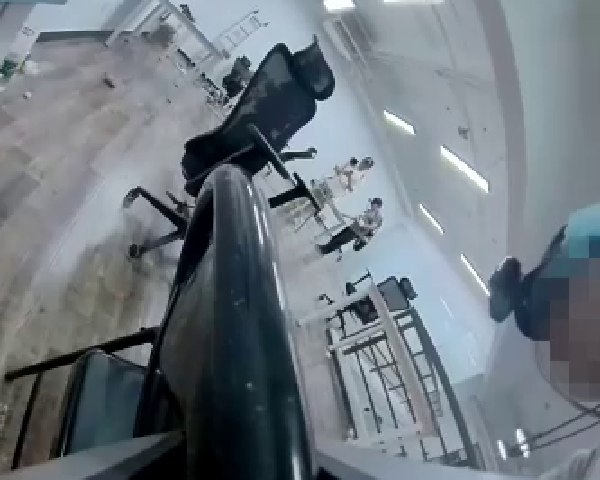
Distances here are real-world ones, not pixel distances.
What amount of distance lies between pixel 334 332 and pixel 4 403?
325.3cm

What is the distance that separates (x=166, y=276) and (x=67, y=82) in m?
1.52

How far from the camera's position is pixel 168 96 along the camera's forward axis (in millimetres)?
2939

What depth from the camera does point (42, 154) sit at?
87.0 cm

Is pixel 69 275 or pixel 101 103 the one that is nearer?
pixel 69 275

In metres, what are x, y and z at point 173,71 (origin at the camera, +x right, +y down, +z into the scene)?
(-1.894, -2.897, 3.999)

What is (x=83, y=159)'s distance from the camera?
3.620 feet

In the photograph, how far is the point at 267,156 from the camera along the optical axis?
3.089ft

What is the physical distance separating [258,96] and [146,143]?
3.745 feet

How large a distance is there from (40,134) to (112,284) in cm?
84.3

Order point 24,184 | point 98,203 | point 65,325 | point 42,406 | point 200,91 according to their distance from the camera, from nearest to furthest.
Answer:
1. point 42,406
2. point 65,325
3. point 24,184
4. point 98,203
5. point 200,91

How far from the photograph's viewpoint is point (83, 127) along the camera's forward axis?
4.058 ft

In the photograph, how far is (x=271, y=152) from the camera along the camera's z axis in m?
0.94

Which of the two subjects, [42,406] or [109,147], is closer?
[42,406]

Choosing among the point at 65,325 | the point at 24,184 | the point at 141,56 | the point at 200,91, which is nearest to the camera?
the point at 65,325

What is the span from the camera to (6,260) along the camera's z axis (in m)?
0.53

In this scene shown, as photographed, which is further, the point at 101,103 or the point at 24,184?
the point at 101,103

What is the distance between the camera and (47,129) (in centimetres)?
97.3

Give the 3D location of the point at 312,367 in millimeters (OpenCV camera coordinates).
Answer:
(147, 1105, 2255)

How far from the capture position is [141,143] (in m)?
1.74

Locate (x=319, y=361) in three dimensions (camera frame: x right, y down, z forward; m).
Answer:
(0.229, 1.158, 2.491)

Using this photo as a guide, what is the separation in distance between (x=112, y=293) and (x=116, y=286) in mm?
44

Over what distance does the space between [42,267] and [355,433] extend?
2.77m
